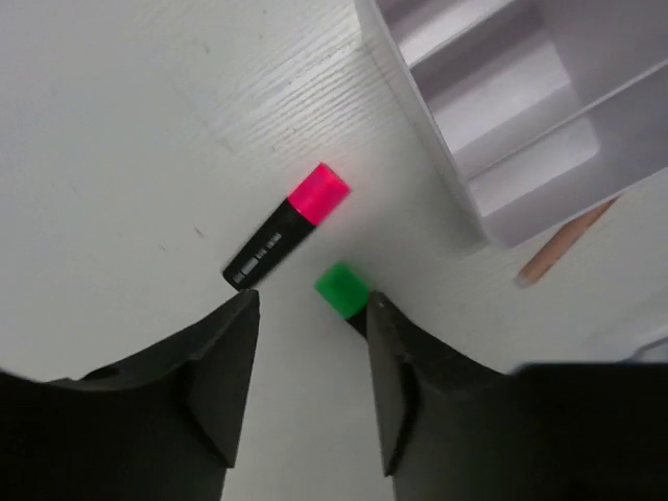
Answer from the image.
**Question:** Quick check: width of the green cap located at 339,286? Report lengths in mm. No need to be exact.
**Answer:** 34 millimeters

**Question:** So how far away from us is the green cap located at 339,286 in this picture? Report lengths in mm. No need to be exact.
**Answer:** 274 millimeters

